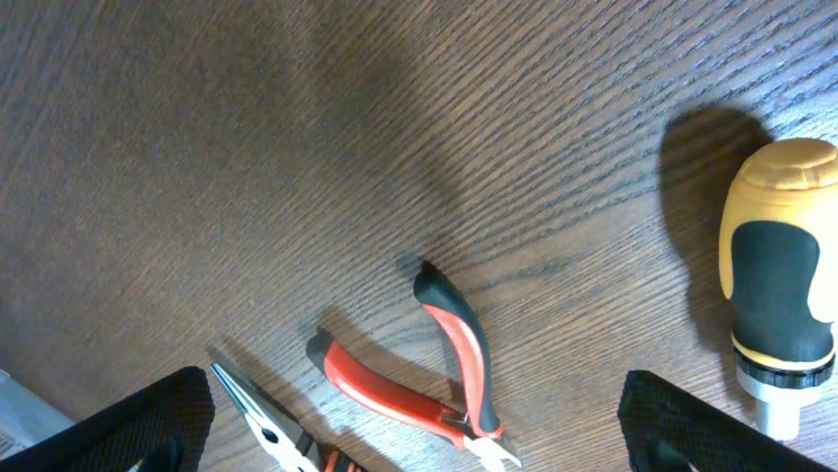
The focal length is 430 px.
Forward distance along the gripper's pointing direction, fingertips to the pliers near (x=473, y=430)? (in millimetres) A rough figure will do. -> Around 57 mm to go.
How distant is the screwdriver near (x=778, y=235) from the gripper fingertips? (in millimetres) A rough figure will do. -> 99 mm in a straight line.
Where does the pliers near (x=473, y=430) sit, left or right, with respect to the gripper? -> right
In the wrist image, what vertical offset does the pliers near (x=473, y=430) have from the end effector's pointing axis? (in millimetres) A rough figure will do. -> The pliers near (x=473, y=430) are 79 mm down.
